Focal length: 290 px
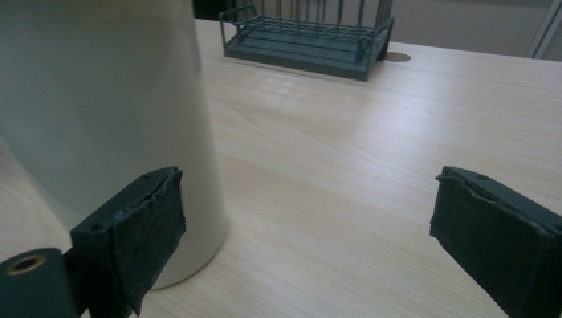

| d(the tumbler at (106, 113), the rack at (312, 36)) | 14.8 inches. |
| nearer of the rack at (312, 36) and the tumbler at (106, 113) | The tumbler. |
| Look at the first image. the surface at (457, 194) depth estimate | 3.1 inches. |
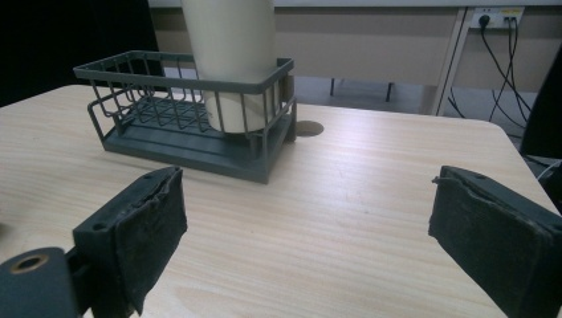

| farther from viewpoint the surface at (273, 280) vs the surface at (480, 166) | The surface at (480, 166). |
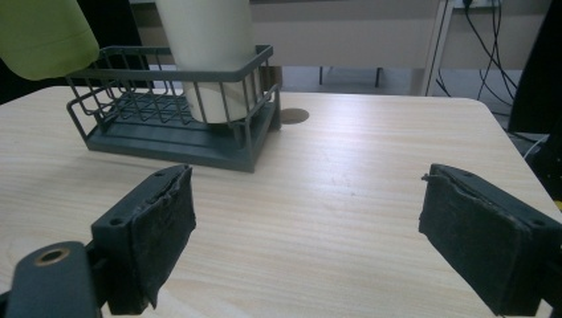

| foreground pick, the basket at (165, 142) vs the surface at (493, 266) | The surface at (493, 266). |
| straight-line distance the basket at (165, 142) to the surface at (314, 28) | 53.5 inches. |
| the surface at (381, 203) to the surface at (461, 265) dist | 6.6 inches. |
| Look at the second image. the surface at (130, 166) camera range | 13.1 inches. |
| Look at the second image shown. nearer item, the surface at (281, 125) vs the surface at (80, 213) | The surface at (80, 213). |
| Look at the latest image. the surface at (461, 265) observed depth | 3.2 inches. |
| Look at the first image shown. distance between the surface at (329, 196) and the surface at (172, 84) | 5.2 inches. |
